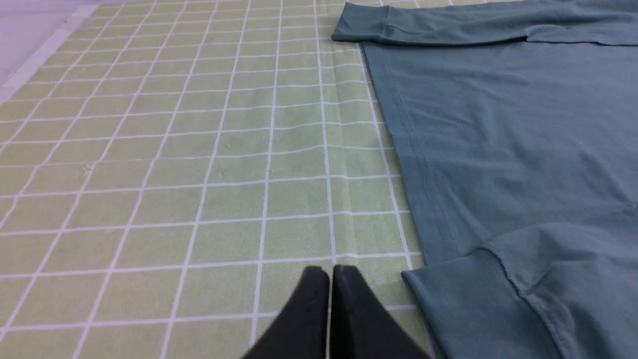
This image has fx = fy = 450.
1. Let me know the depth of pixel (69, 160). In centimetres, please. Tell me briefly.
Estimated at 37.9 centimetres.
2. Which sits further from the lens, pixel (471, 97) or pixel (372, 198)? Tell me briefly.
Pixel (471, 97), by depth.
3. Any idea how far pixel (174, 78) is from pixel (471, 97), in centimetres? Tell me briefly.
Around 30.8 centimetres.
4. Give the depth of pixel (456, 225) relative to the camera. In centimetres, please. Tell me briefly.
About 30.3 centimetres from the camera.
5. Distance of pixel (181, 81) from the lens, in centimetres? Answer in a sentence.
It's 48.0 centimetres away.
6. Checking: how far is pixel (372, 198) from pixel (290, 93), in centimetres? Tell me briefly.
Best guess: 17.3 centimetres.
7. Please report the distance between the lens and pixel (290, 93). In centimetres, please. Tell me briefly.
About 45.1 centimetres.
